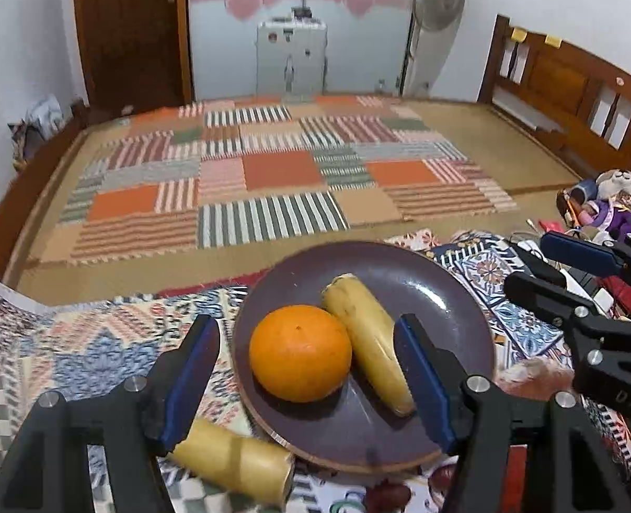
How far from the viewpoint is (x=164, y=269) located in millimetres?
525

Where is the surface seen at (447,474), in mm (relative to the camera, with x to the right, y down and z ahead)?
(84, 141, 159)

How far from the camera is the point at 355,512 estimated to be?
0.504 feet

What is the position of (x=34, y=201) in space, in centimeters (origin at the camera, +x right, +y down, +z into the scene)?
(-75.5, -13.3, 60.7)

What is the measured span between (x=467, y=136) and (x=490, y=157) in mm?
160

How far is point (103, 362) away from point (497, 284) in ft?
1.239

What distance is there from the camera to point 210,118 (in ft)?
3.226

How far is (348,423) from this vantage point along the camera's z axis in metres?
0.191

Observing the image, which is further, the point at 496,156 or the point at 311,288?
the point at 496,156

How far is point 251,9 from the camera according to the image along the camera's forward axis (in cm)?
146.0

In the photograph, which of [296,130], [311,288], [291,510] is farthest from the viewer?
[296,130]

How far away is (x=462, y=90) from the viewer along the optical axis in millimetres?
1577

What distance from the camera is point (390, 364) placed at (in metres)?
0.189

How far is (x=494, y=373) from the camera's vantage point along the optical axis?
199 millimetres

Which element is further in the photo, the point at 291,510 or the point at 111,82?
the point at 111,82

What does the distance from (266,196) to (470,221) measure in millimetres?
467

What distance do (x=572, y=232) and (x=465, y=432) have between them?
3.035 feet
